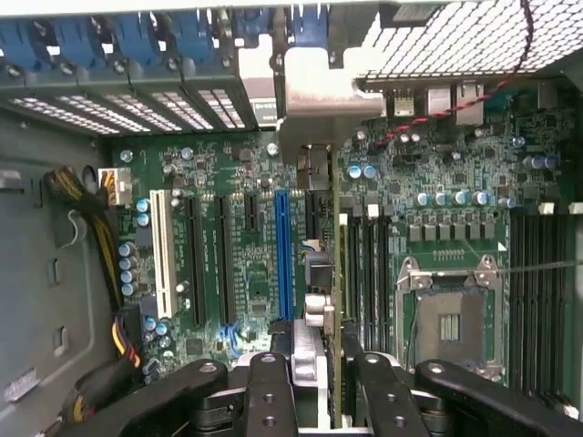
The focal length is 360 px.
How much is the distance from the open processor socket at (451, 319) to the green motherboard at (255, 273)?
5.6 inches
Can you tell how far point (209, 44) is from the camera?
5.0 inches
The gpu at (335, 273) to point (232, 261), how far?
5.5 inches
what is distance of point (439, 378) to the camera
3.8 inches
What is the depth value of point (232, 261)?
9.8 inches
Estimate, in the real 3D scene, the distance from point (518, 289) to point (395, 154).
5.0 inches
Can you tell how far point (395, 154) is from the camera?
9.6 inches
